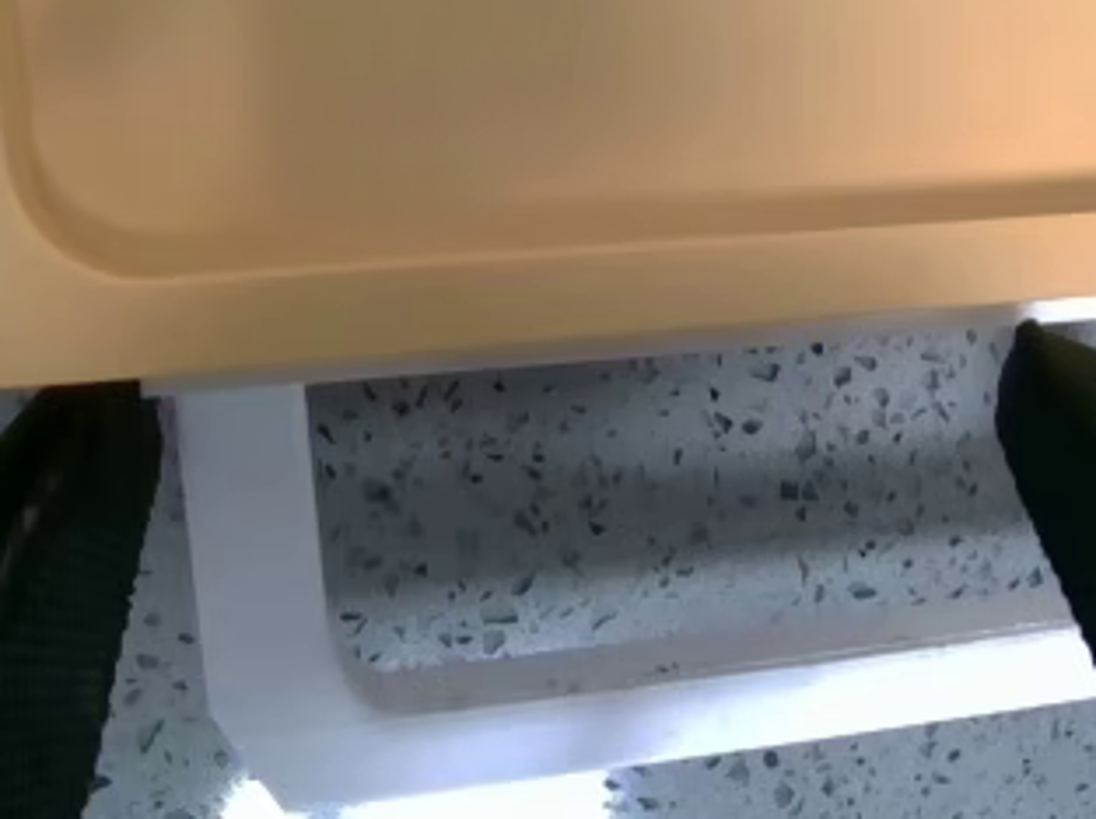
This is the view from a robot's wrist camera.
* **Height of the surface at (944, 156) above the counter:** 7.5 cm
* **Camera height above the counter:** 17.2 cm
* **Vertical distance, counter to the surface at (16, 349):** 7.8 cm
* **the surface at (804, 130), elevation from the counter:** 7.5 cm
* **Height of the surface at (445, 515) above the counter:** 0.0 cm
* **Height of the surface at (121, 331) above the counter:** 7.8 cm
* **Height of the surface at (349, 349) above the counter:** 7.7 cm
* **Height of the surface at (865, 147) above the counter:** 7.5 cm
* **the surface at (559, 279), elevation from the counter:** 7.7 cm
